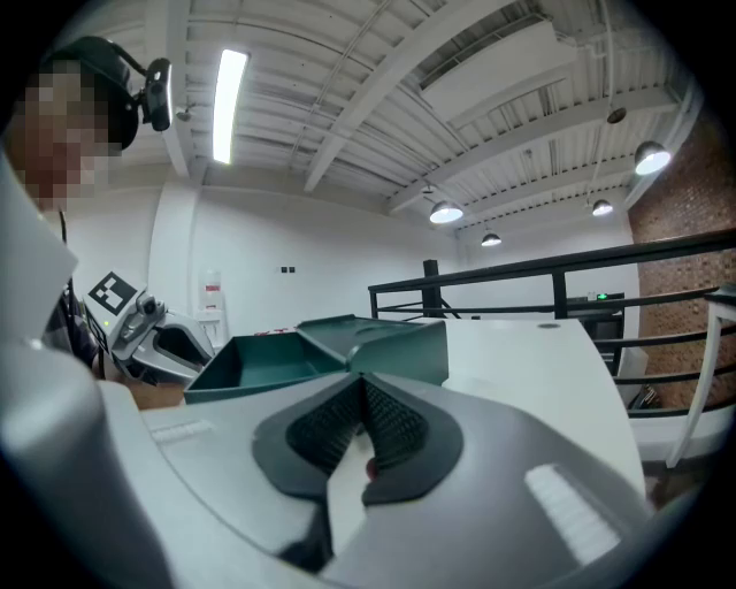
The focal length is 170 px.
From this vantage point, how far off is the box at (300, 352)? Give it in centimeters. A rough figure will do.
40cm
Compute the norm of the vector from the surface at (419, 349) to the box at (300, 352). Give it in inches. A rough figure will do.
12in
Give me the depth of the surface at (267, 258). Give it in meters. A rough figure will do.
1.97m
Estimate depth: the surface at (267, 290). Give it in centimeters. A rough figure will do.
193cm
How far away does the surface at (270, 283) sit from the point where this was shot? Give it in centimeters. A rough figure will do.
196cm
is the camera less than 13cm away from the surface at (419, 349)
nope
